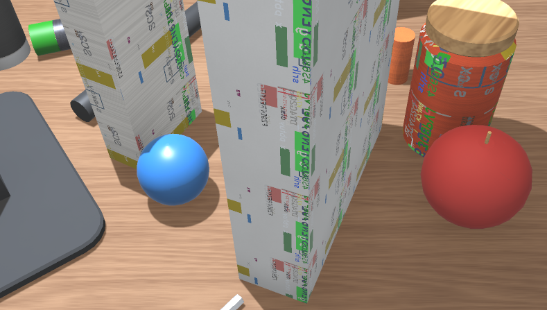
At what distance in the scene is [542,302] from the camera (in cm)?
39.5

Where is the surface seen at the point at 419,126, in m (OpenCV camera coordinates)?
(0.118, -0.023, 0.467)

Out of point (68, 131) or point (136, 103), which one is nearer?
point (136, 103)

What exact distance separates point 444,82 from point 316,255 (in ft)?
0.52

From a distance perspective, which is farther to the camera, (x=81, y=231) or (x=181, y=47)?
(x=181, y=47)

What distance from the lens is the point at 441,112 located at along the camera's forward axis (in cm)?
44.0

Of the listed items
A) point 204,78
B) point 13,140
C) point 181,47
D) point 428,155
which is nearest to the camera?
point 428,155

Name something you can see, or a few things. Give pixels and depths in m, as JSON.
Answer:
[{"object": "jar", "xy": [459, 66], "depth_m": 0.406}, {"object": "ball", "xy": [172, 169], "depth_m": 0.424}, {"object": "cylinder", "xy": [401, 55], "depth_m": 0.530}]

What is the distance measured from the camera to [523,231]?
17.13 inches

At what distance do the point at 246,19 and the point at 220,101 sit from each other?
0.06 meters

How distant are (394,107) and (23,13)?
1.459ft

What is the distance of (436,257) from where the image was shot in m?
0.42

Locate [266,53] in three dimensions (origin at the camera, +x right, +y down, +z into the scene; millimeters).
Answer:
(-3, -45, 252)

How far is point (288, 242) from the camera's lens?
0.35 metres

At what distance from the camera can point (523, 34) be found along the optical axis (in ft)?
1.98

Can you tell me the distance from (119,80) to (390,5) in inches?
7.85

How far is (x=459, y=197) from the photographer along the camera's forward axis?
0.40 m

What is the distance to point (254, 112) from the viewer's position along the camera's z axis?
0.28 m
